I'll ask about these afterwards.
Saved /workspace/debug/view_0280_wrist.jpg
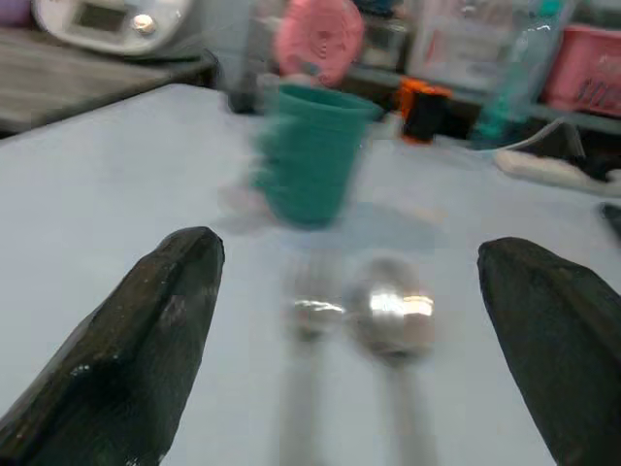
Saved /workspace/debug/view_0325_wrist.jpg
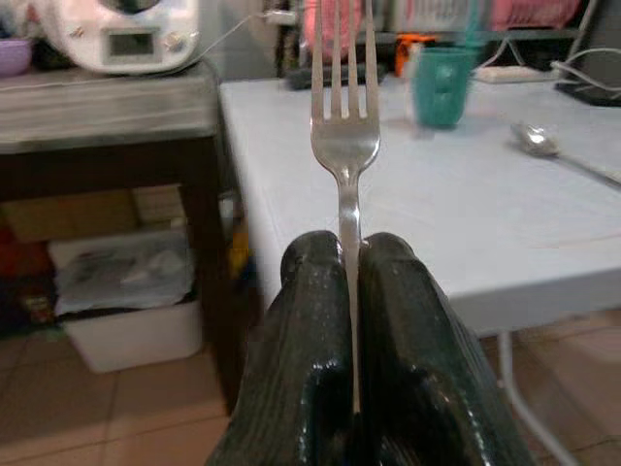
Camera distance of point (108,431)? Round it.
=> Seen from the camera, point (108,431) lies at a depth of 89 centimeters.
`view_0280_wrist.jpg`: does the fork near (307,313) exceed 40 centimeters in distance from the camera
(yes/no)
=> No.
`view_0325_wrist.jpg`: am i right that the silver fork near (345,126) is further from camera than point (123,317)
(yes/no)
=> No.
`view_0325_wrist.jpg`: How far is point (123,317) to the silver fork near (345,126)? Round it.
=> The Euclidean distance from point (123,317) to the silver fork near (345,126) measures 94 centimeters.
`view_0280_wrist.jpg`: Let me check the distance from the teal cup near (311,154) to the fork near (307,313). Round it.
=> Taking depth into account, the teal cup near (311,154) and the fork near (307,313) are 11 centimeters apart.
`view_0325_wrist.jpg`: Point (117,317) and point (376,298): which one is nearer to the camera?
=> Of point (117,317) and point (376,298), the shallower in depth is point (376,298).
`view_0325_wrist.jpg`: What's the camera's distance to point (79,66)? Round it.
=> Measured from the camera, point (79,66) is 98 centimeters away.
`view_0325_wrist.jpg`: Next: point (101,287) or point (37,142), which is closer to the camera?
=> Measured from the camera, the closer of point (101,287) and point (37,142) is point (37,142).
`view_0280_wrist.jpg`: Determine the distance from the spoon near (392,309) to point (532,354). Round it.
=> Point (532,354) lies at a distance from the spoon near (392,309) of about 16 centimeters.
